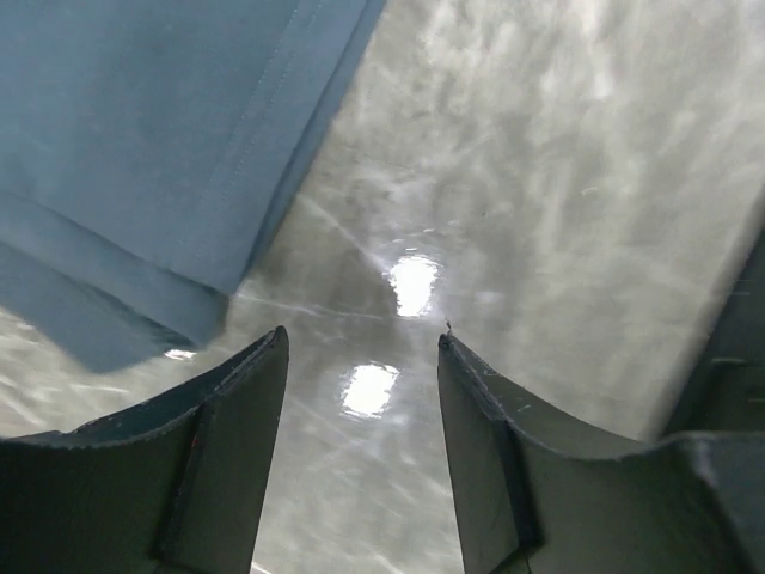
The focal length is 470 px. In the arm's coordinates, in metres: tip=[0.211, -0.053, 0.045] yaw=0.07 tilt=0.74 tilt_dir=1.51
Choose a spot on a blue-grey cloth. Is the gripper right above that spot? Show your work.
Blue-grey cloth: at (163, 124)
Where the gripper would land: (354, 318)
Offset right in the picture ≈ -0.069 m
Offset up in the picture ≈ 0.073 m
Picture right, in the arm's axes = (cos(yaw), sin(yaw)) = (cos(0.07), sin(0.07)) = (0.998, 0.070)
Picture up, in the arm's axes = (-sin(yaw), cos(yaw)) = (-0.070, 0.998)
Move = offset right · picture right + offset up · picture up = -0.069 · (0.998, 0.070) + 0.073 · (-0.070, 0.998) = (-0.074, 0.068) m
Target = tip + move = (0.211, -0.053) + (-0.074, 0.068) = (0.137, 0.015) m
Distance to move = √((-0.074)² + 0.068²) = 0.100 m
Lined up (within 0.02 m)? 0.100 ≥ 0.02, so no
